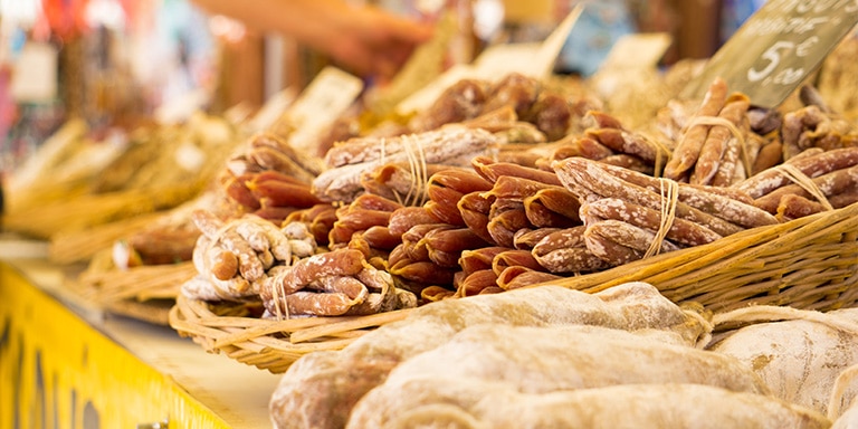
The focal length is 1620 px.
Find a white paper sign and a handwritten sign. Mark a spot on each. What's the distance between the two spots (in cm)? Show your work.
White paper sign: at (321, 106), depth ≈ 185.4 cm
Handwritten sign: at (497, 65), depth ≈ 177.9 cm
Offset across the image ≈ 20.3 cm
Depth offset = 185.4 - 177.9 = 7.5 cm
Total distance = √(offset across the image² + depth offset²) = √(20.3² + 7.5²) = 21.6 cm
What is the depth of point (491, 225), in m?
1.129
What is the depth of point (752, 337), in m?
1.097
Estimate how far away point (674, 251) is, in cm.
110.7
